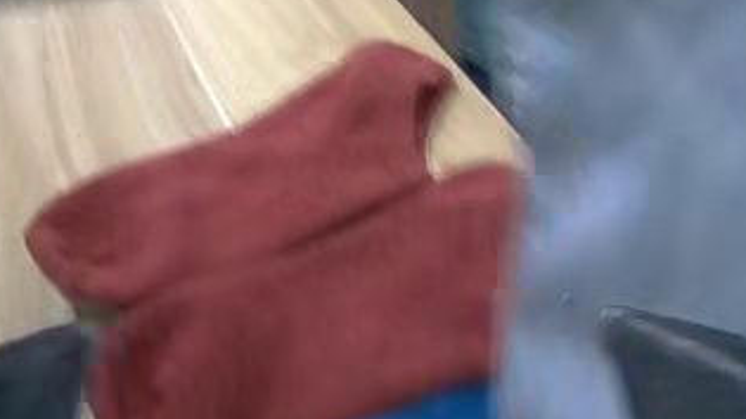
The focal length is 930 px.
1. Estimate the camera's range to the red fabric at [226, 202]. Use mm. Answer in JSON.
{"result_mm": 395}
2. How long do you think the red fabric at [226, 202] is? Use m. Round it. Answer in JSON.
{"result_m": 0.19}
